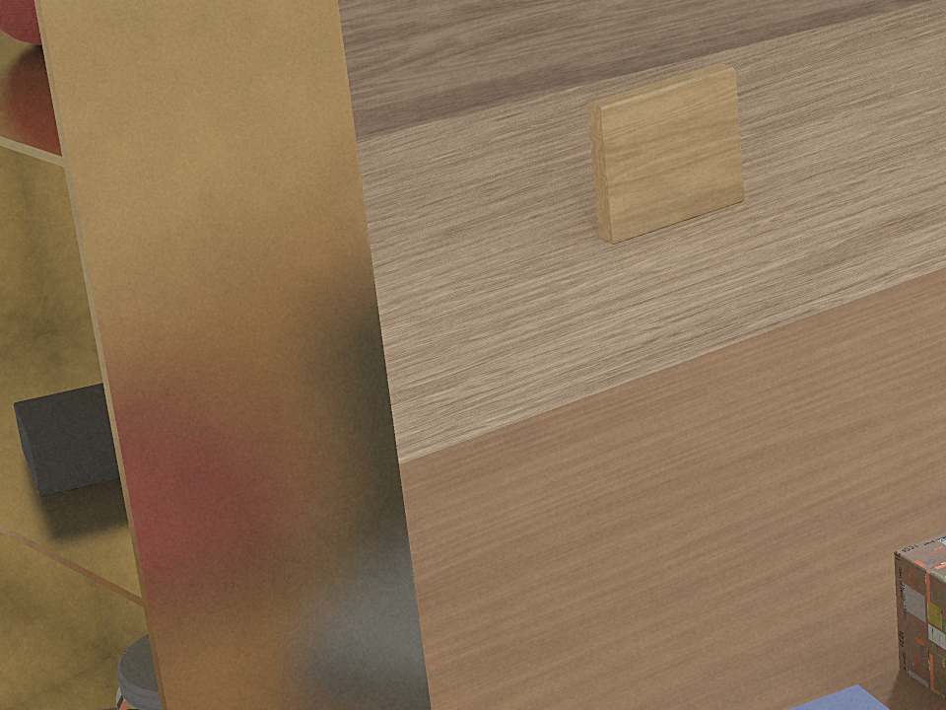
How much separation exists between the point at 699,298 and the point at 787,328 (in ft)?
6.563

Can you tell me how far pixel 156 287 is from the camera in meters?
1.238

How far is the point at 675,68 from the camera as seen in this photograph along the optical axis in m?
5.095

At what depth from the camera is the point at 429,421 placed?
376.2 cm

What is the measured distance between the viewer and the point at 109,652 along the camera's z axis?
169.6cm

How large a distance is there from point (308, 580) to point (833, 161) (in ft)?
10.835

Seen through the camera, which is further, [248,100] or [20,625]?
[20,625]

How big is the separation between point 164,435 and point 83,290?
0.313 meters

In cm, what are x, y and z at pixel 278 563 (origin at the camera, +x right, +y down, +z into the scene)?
(-9.8, 10.5, 133.1)

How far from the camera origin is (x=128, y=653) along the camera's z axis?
1441 mm

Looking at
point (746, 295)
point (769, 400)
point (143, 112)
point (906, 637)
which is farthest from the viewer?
point (746, 295)

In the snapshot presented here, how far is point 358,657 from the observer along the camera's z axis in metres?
1.385

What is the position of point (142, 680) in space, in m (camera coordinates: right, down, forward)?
(-0.177, 0.175, 1.412)

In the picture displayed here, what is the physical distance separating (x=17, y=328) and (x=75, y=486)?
21.5 cm

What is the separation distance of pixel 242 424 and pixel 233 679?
135mm

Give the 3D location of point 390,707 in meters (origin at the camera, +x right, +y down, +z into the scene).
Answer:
(-0.044, 0.189, 1.410)

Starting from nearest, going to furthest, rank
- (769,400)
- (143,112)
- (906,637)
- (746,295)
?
(143,112)
(906,637)
(769,400)
(746,295)

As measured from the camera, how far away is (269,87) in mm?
1254

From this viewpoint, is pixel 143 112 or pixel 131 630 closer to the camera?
pixel 143 112

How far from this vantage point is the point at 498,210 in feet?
14.760

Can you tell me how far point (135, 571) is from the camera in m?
1.311

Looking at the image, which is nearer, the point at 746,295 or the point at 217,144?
the point at 217,144

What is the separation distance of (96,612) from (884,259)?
2616mm
